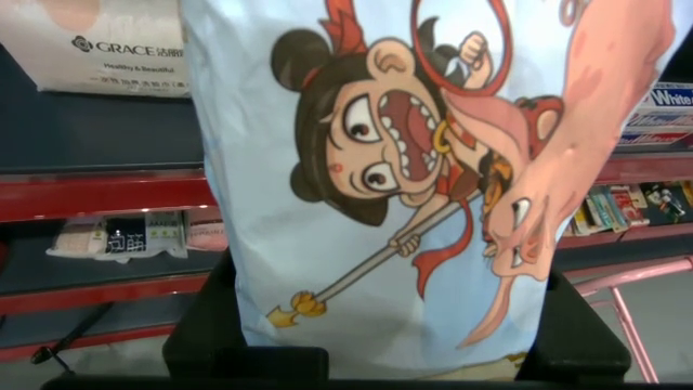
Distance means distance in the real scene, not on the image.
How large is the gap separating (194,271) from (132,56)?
484mm

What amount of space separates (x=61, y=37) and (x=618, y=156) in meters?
0.584

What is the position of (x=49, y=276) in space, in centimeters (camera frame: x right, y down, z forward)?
(-51.5, 14.1, 60.8)

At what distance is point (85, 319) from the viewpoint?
92.0cm

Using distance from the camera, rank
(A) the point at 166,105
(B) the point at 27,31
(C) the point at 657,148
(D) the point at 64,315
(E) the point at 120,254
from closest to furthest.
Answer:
1. (B) the point at 27,31
2. (A) the point at 166,105
3. (C) the point at 657,148
4. (E) the point at 120,254
5. (D) the point at 64,315

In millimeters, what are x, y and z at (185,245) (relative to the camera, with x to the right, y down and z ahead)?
(-302, 94, 662)

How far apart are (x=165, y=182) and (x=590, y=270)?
42.79 inches

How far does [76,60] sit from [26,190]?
4.42 inches

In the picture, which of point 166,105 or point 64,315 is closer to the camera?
point 166,105

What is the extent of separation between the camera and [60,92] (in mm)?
314

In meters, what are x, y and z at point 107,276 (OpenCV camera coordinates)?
(-0.428, 0.146, 0.629)

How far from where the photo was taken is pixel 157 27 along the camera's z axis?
0.850ft

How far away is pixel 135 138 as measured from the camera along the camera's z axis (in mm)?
311

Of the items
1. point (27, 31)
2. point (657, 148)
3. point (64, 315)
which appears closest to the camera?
point (27, 31)

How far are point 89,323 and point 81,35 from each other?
0.936 meters

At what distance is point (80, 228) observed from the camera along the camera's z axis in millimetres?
619

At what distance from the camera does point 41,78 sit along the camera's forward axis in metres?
0.290

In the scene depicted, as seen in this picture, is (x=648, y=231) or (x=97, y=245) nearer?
(x=97, y=245)

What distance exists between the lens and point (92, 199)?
0.300m

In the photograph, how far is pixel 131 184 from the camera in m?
0.300

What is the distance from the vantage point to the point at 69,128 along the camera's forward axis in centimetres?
30.2

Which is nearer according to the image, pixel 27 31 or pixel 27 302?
pixel 27 31

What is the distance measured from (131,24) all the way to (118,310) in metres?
0.934
